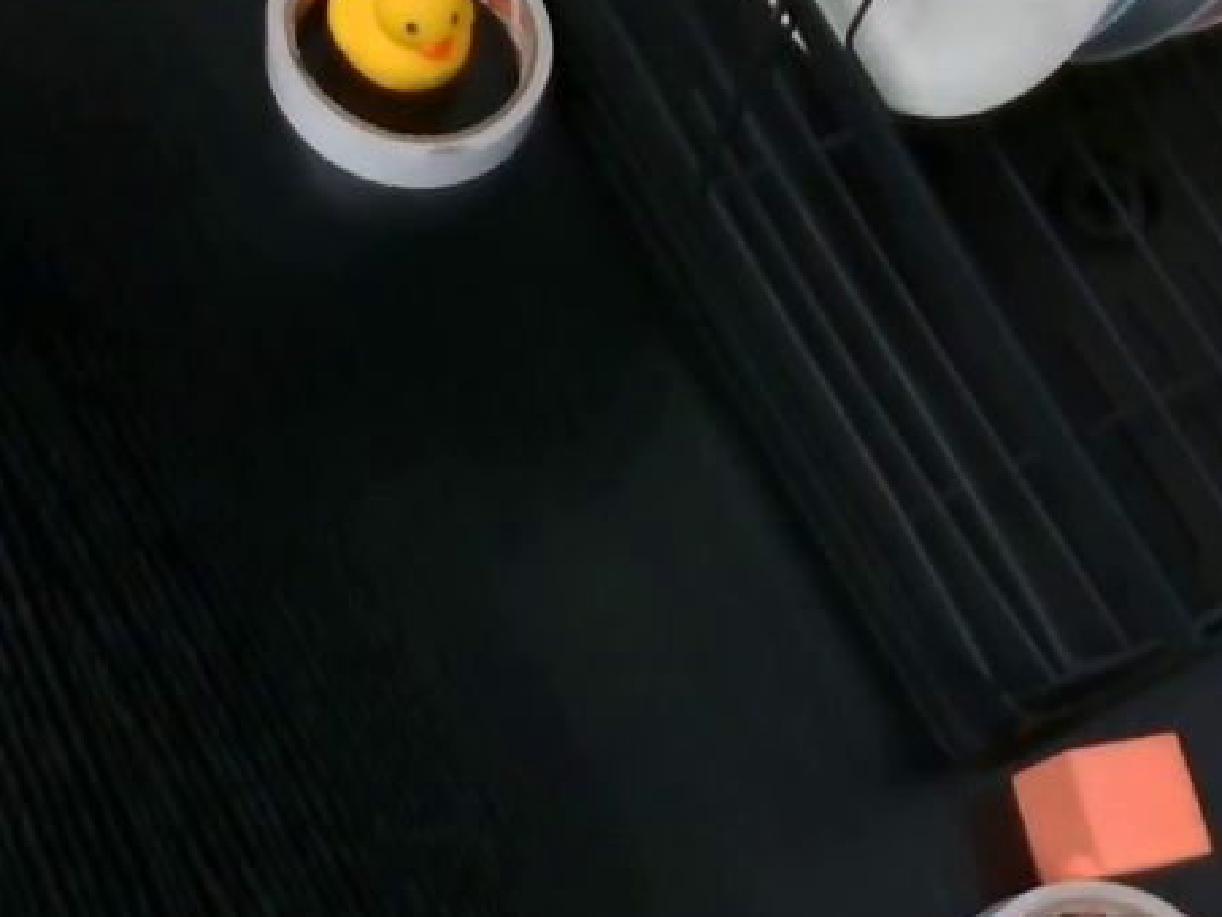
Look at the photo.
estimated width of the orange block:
0.05 m
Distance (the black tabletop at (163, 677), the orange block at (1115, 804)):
0.28 m
